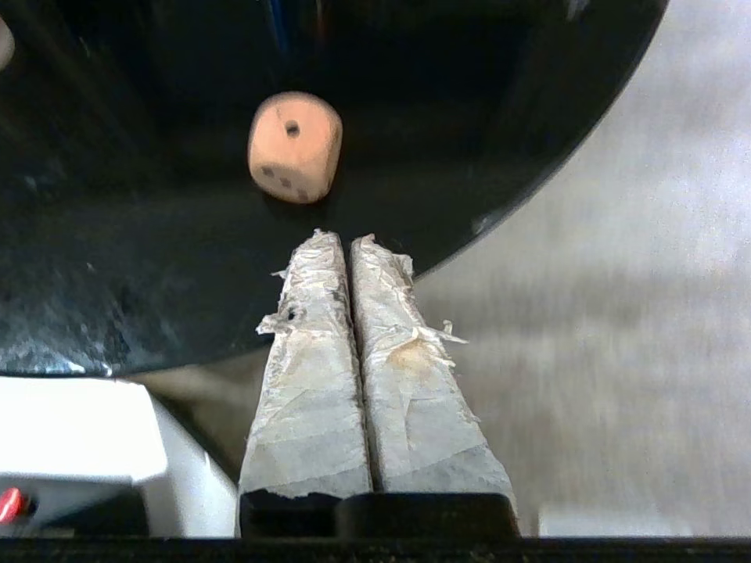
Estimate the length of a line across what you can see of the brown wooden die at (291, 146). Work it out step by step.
True size ≈ 5.3 cm
Edges: (249, 139), (339, 154)
Size in pixels = √((339 − 249)² + (154 − 139)²) = 91 px
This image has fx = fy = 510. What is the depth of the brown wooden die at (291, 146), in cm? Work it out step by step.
Distance from the camera = focal length × true size / size in pixels = 510 × 5.3 / 91 = 29.7 cm
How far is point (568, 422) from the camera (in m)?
0.650
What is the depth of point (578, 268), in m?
0.696
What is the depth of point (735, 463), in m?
0.603
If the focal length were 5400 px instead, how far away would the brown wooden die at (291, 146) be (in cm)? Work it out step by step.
Distance from the camera = focal length × true size / size in pixels = 5400 × 5.3 / 91 = 314.5 cm
